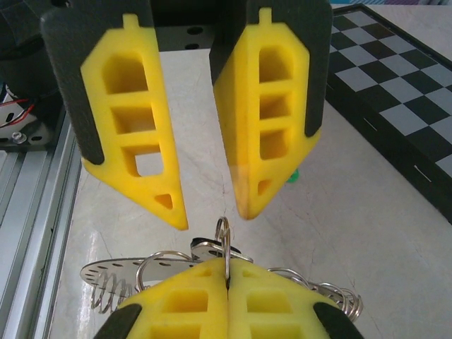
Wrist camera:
What movement along the gripper's own three axes takes its tips to the chessboard located at (390, 86)? Roughly is fine. Say it as you would aloud.
Answer:
right by twenty-one centimetres, up by one centimetre and forward by thirty centimetres
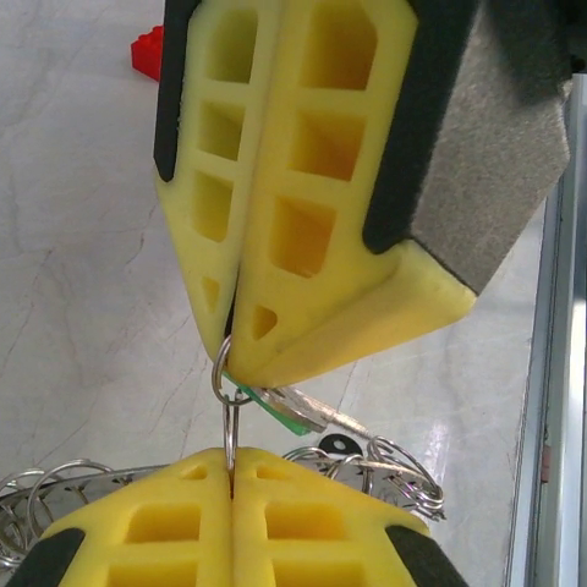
What movement along the gripper's own three axes takes its tips to the bright red plastic brick located at (147, 48)? Roughly is fine. Say it as you would aloud.
Answer:
left by six centimetres, up by eight centimetres and forward by thirty-four centimetres
